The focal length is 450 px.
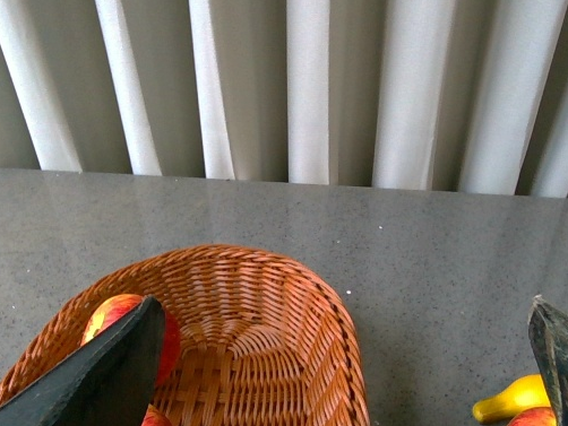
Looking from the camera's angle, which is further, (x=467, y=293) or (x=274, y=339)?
(x=467, y=293)

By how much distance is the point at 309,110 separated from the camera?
63.5 cm

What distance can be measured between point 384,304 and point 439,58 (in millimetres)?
325

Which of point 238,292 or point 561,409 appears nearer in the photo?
point 561,409

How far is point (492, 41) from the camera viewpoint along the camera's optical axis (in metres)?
0.579

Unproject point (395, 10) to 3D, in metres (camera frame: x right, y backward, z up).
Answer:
(0.141, -0.566, 0.256)

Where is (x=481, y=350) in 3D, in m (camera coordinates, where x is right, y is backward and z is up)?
(0.180, -0.402, -0.126)

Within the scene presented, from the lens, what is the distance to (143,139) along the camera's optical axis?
0.683m

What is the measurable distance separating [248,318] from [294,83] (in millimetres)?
345

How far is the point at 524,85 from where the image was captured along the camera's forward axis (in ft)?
1.877

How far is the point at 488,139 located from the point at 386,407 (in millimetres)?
436

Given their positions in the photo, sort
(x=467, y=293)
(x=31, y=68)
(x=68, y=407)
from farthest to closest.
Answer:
(x=31, y=68) → (x=467, y=293) → (x=68, y=407)

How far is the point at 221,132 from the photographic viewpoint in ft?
2.135

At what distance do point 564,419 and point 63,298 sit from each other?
48.8 centimetres

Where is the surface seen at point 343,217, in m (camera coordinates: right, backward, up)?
(0.081, -0.613, -0.006)

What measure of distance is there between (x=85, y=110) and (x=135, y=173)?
4.73 inches

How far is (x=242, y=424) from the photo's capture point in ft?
1.051

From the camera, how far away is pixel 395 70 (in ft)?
1.963

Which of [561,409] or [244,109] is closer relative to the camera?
[561,409]

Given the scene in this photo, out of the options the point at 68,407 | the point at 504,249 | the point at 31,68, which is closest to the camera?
the point at 68,407

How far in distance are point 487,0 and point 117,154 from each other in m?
0.592

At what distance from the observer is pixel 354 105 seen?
2.166 feet

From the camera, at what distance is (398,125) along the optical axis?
2.078 ft
